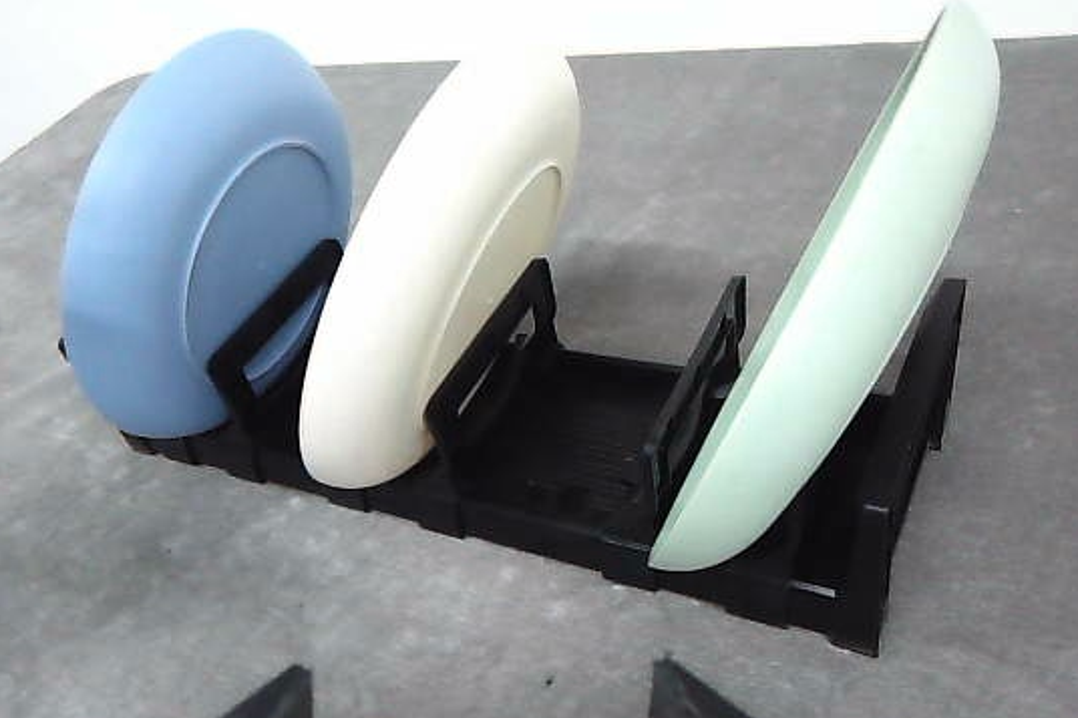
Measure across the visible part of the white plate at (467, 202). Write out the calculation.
Actual size ≈ 17.8 cm
Edge pixels: (318, 479), (550, 56)
Size in pixels = √((550 - 318)² + (479 - 56)²) = 482 px
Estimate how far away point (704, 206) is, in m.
0.549
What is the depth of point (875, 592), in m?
0.303
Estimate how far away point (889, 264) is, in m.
0.220
